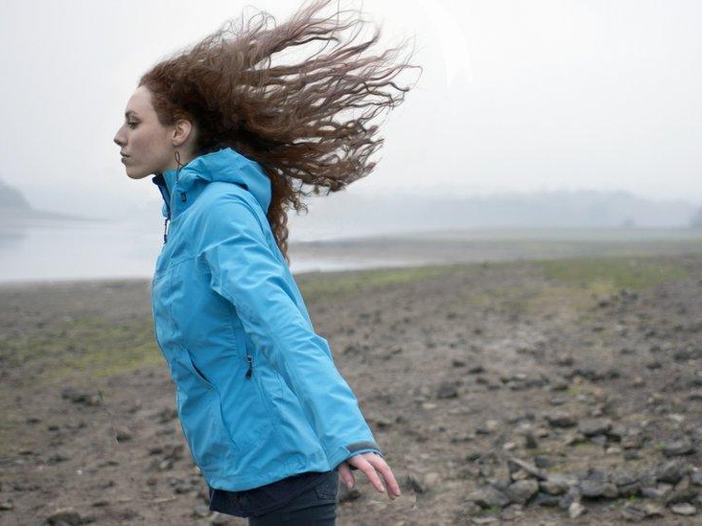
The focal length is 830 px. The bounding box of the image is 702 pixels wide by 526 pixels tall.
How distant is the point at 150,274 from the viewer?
29140mm

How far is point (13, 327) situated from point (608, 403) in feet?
37.0

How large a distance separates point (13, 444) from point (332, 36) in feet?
19.3

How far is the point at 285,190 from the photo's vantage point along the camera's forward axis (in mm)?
3177

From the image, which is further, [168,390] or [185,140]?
[168,390]

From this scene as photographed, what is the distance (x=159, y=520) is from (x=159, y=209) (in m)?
2.28

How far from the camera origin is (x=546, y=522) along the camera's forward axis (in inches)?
208

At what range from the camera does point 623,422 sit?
746 centimetres

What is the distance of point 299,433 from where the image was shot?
2470 mm

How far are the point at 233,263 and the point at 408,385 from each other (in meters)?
7.53

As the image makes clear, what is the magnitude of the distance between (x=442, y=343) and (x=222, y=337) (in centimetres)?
1022

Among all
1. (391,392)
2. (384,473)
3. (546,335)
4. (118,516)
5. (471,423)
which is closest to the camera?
(384,473)

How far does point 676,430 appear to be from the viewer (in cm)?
697

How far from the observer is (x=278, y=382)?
97.3 inches

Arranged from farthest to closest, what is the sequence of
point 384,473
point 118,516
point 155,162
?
point 118,516 → point 155,162 → point 384,473

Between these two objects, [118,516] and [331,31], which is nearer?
[331,31]

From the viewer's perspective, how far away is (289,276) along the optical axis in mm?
2594

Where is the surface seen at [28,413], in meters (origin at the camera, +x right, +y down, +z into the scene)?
(-3.40, 1.58, 8.85)

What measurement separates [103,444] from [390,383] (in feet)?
11.5

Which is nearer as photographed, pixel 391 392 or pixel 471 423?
pixel 471 423

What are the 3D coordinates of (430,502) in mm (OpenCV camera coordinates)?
(558, 1690, 5878)

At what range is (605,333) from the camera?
12.7 meters

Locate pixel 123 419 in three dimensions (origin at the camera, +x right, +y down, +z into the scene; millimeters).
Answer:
(-2348, 1612, 8651)
